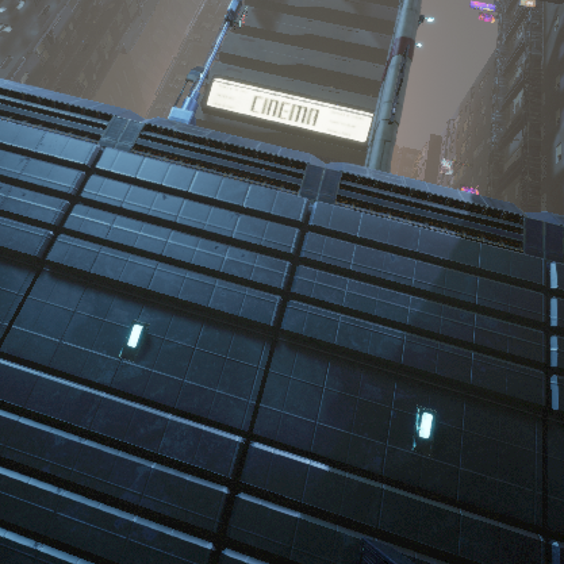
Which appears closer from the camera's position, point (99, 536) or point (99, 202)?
point (99, 536)

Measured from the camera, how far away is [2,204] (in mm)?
10503

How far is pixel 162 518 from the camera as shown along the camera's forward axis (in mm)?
8753

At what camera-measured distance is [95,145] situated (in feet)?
37.1

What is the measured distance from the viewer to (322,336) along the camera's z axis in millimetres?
10123

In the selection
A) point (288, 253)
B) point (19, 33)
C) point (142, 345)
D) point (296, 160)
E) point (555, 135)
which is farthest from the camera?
point (19, 33)

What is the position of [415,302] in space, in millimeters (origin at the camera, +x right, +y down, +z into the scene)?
(3095, 410, 10580)

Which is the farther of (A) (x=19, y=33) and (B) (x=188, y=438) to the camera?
(A) (x=19, y=33)

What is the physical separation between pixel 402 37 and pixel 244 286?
537 inches

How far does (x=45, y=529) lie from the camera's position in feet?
27.6

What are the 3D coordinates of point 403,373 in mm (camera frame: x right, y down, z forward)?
(2667, 1987, 10220)

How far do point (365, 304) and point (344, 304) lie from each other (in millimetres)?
509

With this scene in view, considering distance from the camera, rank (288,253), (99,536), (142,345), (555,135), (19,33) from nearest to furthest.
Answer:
(99,536), (142,345), (288,253), (555,135), (19,33)

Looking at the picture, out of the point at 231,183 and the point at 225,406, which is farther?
the point at 231,183

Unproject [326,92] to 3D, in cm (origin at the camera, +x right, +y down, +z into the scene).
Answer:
(285, -1244, 2741)

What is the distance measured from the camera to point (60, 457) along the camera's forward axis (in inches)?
347

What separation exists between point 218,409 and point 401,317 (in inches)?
182

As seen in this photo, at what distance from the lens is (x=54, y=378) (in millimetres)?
9343

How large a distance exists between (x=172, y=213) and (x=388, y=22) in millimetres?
27912

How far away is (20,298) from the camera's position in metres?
9.99

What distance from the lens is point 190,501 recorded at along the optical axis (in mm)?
8817

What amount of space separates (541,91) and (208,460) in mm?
34546

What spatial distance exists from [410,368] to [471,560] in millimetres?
3510
